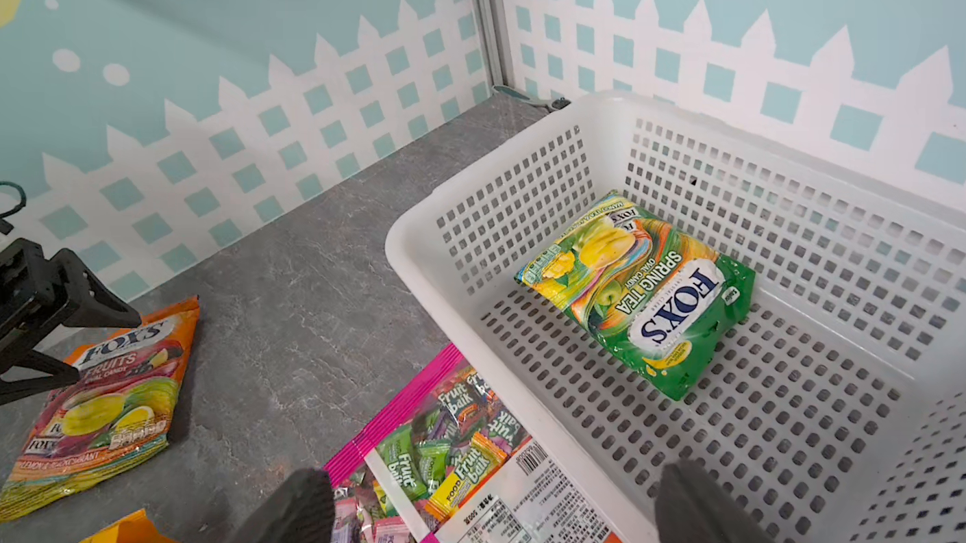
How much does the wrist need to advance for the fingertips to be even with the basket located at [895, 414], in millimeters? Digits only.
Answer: 163
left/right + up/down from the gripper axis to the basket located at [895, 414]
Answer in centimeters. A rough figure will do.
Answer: right by 26, down by 14
